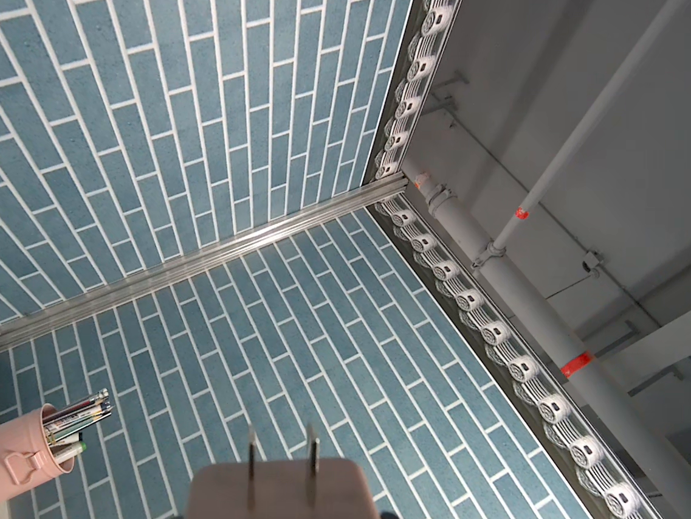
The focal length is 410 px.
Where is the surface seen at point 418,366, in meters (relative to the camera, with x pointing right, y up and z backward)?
(0.130, -0.191, -0.785)

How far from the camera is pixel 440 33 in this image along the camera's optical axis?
2.516 feet

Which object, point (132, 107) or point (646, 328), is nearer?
point (132, 107)

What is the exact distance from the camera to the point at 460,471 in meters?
0.700

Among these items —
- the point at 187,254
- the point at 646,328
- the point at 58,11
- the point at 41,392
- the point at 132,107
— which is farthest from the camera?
the point at 646,328

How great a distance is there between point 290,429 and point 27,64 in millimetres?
612

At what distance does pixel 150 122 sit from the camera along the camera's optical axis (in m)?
0.571

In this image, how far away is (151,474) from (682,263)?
2491 millimetres

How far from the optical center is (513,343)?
2.748 feet

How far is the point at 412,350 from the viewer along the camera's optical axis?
799mm

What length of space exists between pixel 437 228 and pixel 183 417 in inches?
25.44

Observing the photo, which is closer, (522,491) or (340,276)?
(522,491)

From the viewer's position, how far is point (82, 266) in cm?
68.0

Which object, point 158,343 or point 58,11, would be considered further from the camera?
point 158,343

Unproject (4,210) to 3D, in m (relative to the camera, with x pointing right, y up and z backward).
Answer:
(-0.493, 0.068, -0.527)

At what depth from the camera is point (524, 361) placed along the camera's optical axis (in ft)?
2.696

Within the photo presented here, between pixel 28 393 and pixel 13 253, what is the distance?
0.804ft

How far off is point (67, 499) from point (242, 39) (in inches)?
27.77

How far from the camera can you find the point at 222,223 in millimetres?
807

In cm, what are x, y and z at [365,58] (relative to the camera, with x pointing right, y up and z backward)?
(2.6, 31.1, -71.7)

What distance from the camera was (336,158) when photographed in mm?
861

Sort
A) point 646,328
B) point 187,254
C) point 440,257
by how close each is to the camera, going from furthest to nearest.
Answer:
point 646,328 → point 440,257 → point 187,254

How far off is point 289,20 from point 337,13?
78 mm
